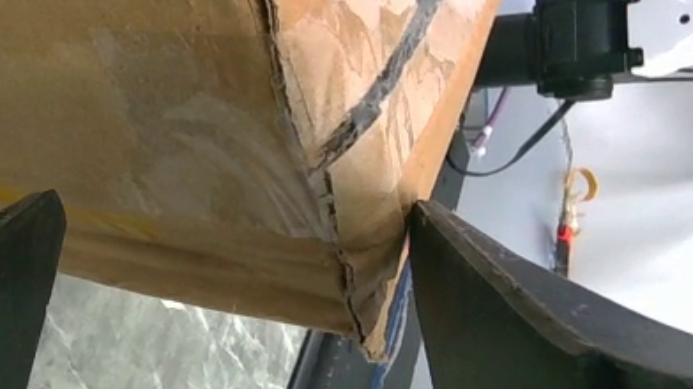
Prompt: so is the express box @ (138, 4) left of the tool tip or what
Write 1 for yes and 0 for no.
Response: 1

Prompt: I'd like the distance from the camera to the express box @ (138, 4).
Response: Maybe 10.6 centimetres.

